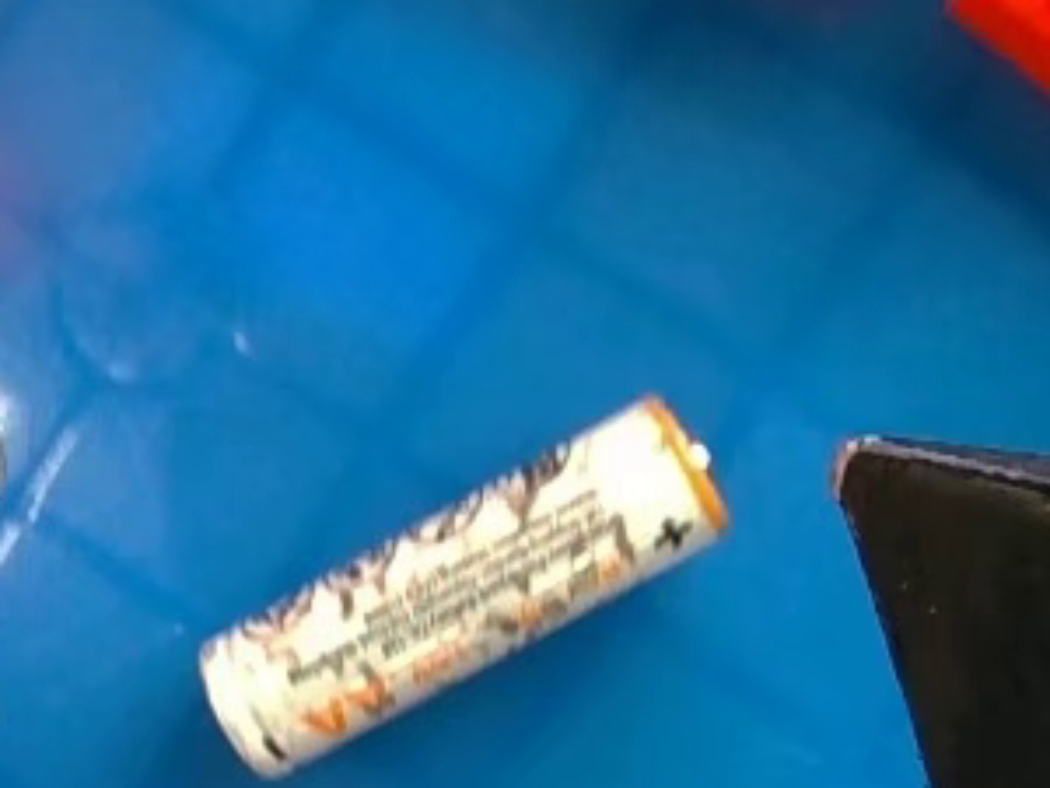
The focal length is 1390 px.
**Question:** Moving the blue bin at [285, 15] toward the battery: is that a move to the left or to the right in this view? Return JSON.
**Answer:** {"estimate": "right"}

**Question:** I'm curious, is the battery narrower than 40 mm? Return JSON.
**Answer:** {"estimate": true}

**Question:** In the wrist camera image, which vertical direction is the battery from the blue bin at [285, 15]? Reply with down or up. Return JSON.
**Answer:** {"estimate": "down"}

